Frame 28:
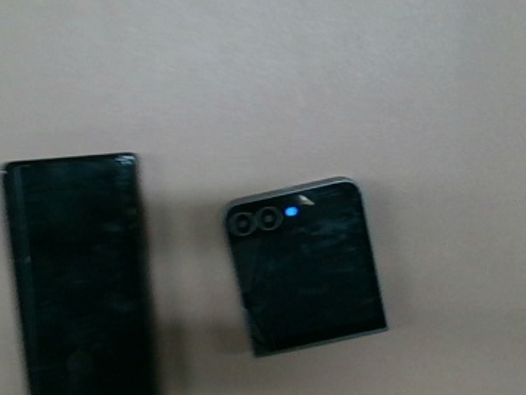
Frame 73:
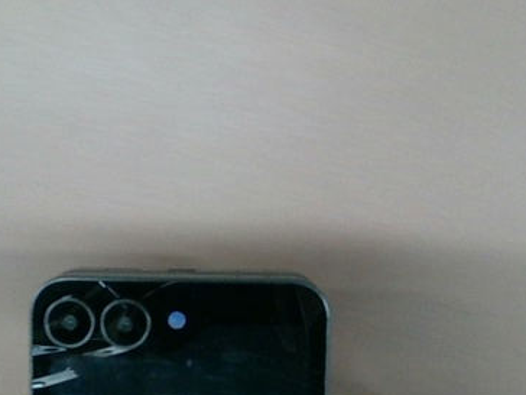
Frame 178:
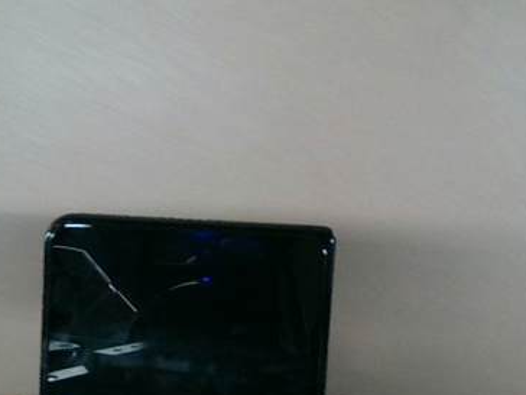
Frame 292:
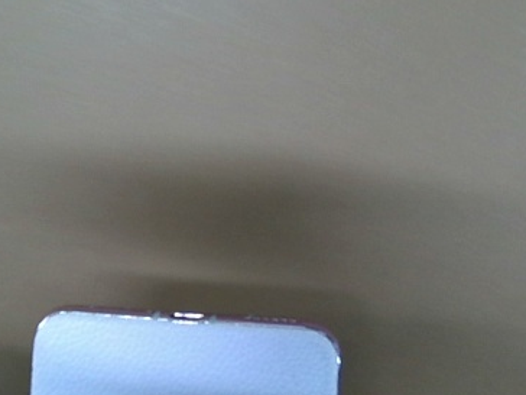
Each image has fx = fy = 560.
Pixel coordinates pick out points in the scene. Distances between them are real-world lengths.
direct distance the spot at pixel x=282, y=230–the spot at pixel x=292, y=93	2 in.
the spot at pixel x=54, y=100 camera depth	8 in.
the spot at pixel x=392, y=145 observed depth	8 in.
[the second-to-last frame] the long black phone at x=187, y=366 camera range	5 in.
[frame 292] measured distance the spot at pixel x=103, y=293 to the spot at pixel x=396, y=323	5 in.
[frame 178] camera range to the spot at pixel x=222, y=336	5 in.
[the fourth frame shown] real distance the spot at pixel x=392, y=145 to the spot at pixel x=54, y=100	5 in.
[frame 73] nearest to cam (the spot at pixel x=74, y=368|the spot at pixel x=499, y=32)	The spot at pixel x=74, y=368.
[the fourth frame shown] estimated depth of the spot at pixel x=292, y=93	8 in.
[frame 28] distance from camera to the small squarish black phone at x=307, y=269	11 in.
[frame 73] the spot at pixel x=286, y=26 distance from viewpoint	7 in.
